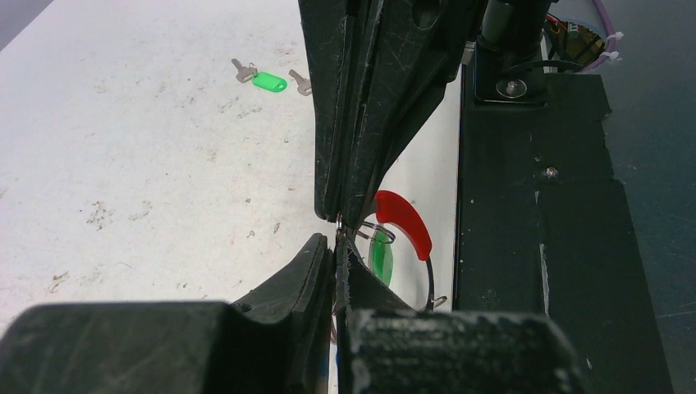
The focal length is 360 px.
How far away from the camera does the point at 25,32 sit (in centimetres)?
57.9

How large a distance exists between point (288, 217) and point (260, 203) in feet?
0.11

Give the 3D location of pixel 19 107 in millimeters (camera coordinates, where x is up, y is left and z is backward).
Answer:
(127, 441, -473)

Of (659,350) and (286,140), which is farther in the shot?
(286,140)

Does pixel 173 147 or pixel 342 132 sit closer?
pixel 342 132

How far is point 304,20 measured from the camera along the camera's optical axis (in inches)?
4.48

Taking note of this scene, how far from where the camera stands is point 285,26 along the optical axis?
0.49 m

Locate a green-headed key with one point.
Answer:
(380, 257)

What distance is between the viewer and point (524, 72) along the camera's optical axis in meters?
0.37

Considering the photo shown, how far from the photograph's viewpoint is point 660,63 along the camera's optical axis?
0.36 meters

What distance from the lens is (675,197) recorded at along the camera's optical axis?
0.946 ft

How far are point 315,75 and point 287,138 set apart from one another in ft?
0.88

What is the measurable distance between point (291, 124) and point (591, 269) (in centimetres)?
30.6

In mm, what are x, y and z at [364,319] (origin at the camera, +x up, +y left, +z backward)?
(-11, -2, -33)

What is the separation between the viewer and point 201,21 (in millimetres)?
525

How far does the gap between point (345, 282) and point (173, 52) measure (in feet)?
1.70

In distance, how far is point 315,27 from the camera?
0.371 ft

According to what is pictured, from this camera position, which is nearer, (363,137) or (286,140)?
(363,137)
